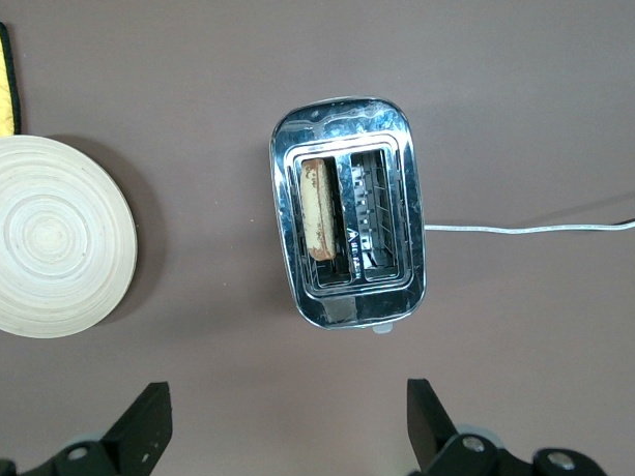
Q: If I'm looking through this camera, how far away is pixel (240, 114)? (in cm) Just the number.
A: 58.6
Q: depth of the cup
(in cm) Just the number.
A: can't see any cup
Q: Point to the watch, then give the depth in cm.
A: can't see any watch
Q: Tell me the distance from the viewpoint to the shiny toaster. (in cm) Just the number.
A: 42.7
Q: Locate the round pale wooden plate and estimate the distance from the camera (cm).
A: (44, 251), 60.6 centimeters
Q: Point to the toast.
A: (320, 209)
